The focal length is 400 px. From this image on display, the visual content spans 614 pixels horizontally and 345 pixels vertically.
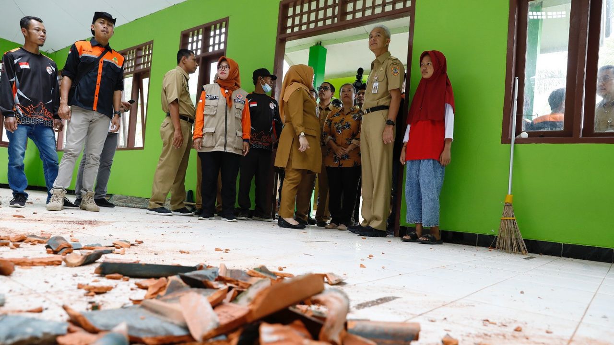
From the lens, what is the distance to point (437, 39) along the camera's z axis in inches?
134

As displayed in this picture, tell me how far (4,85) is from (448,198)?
3.76m

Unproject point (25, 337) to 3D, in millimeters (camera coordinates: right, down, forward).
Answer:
(-408, 240, 585)

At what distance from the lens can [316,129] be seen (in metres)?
3.66

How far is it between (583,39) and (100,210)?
164 inches

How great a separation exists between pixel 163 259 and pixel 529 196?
252cm

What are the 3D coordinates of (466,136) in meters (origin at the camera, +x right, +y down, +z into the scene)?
(1.25, -0.28, 3.17)

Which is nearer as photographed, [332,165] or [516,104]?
[516,104]

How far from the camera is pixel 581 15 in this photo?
2863 millimetres

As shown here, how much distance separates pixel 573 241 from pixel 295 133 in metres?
2.22

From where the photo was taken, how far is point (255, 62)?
4.79m

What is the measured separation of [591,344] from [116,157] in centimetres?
661

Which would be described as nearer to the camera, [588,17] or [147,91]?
[588,17]

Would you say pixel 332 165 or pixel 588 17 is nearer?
pixel 588 17

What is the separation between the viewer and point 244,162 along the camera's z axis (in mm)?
4098

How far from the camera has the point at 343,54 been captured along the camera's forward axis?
8.72m

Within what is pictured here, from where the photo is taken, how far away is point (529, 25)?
307 cm

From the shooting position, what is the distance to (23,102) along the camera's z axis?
11.3 feet

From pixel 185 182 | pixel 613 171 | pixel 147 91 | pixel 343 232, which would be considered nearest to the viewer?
pixel 613 171

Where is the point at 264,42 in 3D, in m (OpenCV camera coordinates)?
(-0.50, -1.53, 4.74)

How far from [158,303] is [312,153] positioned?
9.52 ft

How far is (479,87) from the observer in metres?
3.16

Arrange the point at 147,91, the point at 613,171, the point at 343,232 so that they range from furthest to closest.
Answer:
the point at 147,91
the point at 343,232
the point at 613,171
